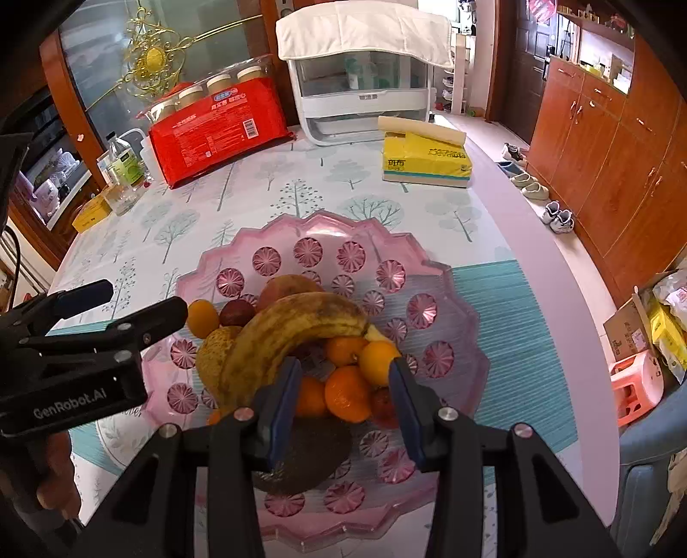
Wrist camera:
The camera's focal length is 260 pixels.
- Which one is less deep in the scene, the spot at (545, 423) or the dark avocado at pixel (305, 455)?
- the dark avocado at pixel (305, 455)
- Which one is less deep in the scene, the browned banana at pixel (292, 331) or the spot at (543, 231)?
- the browned banana at pixel (292, 331)
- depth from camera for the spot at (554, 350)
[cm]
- I'd estimate 21 cm.
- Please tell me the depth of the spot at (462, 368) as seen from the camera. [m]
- The camera is 0.17 m from the spot at (462, 368).
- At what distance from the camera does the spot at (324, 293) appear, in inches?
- Roughly 7 in from the viewpoint.
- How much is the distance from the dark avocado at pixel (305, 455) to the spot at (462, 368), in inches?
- approx 5 in
